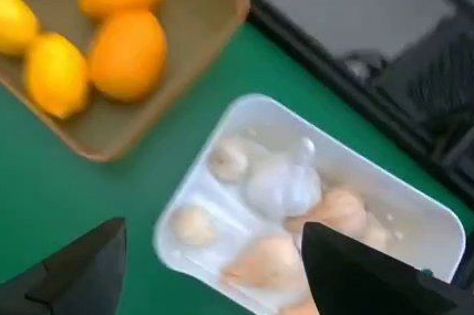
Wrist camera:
1. If this photo were rotated 90 degrees counterclockwise, would the orange fruit @ (129,49) end up nearer the bottom or top?
bottom
2. Holding the orange fruit @ (129,49) still, which way must the gripper be shifted, left or right as the camera sees it, to end up at the orange fruit @ (129,49)?
left
